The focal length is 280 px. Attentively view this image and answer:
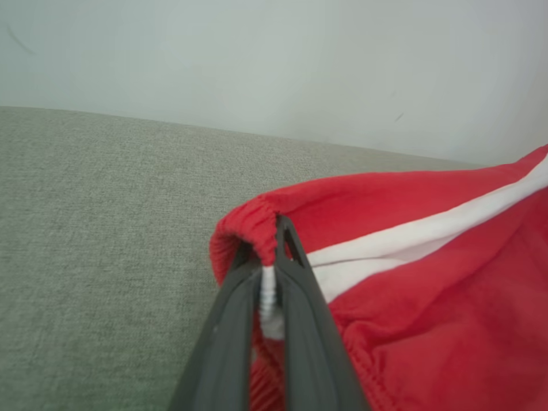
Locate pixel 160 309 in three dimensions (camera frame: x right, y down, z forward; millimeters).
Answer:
(-44, 40, 107)

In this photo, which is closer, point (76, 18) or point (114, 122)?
point (114, 122)

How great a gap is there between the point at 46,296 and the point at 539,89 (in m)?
0.72

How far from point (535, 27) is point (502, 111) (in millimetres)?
137

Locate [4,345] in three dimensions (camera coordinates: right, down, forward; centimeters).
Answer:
(-8.8, 4.6, 8.5)

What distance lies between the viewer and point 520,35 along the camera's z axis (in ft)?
1.35

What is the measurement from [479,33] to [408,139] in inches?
7.01

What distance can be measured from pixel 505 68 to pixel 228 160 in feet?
1.68

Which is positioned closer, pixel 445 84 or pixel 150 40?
pixel 150 40

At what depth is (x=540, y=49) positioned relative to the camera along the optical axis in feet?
1.42

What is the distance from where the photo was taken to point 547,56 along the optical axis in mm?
444

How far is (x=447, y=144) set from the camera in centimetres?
52.3

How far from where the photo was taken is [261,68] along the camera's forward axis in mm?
363

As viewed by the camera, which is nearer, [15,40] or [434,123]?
[15,40]

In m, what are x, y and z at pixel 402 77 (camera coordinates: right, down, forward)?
(0.191, -0.190, 0.416)

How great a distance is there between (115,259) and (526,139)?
744mm

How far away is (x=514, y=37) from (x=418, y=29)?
0.568ft

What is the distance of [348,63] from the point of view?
38.4 centimetres

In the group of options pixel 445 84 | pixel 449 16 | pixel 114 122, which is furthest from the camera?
pixel 445 84

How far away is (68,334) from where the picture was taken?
0.303ft

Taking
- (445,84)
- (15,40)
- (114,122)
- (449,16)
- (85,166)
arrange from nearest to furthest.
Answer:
1. (85,166)
2. (114,122)
3. (15,40)
4. (449,16)
5. (445,84)

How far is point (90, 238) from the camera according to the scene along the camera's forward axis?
122 mm

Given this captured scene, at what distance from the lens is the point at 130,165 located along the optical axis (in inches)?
6.60
